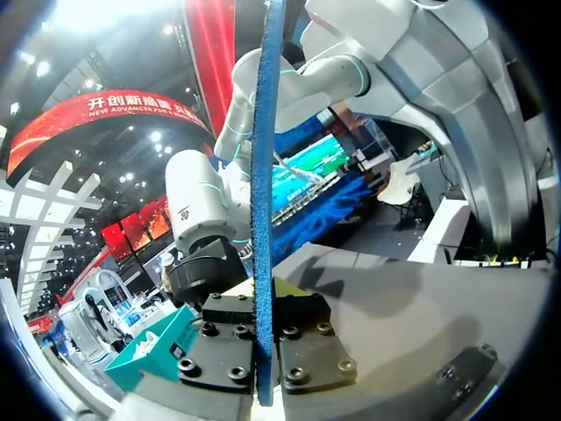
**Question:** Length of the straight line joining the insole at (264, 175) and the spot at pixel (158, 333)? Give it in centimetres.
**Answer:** The estimated distance from the spot at pixel (158, 333) to the insole at (264, 175) is 89.5 centimetres.

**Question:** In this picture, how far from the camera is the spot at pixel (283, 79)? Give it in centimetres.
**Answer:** The spot at pixel (283, 79) appears at a camera distance of 28.2 centimetres.

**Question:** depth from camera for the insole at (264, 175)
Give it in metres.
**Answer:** From the lens, the insole at (264, 175) is about 0.067 metres away.

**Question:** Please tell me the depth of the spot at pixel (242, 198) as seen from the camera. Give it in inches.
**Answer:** The spot at pixel (242, 198) is at a depth of 13.1 inches.

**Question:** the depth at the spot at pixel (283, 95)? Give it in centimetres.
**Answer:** The distance from the camera to the spot at pixel (283, 95) is 28.8 centimetres.

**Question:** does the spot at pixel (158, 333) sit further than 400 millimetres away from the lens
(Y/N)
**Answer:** Y

